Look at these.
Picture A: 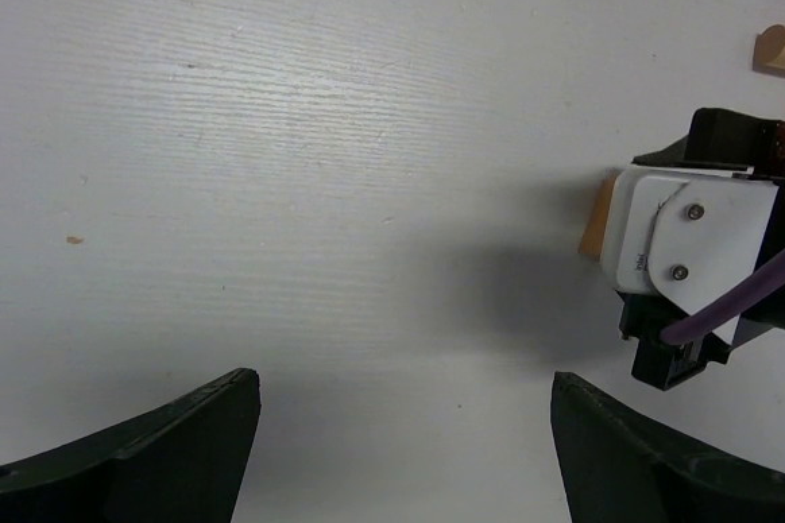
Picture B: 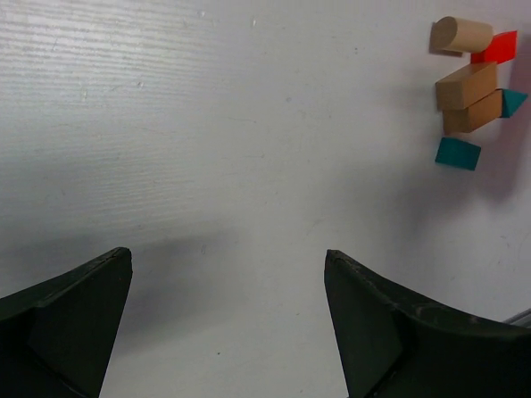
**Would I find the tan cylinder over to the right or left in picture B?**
right

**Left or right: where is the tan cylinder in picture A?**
right

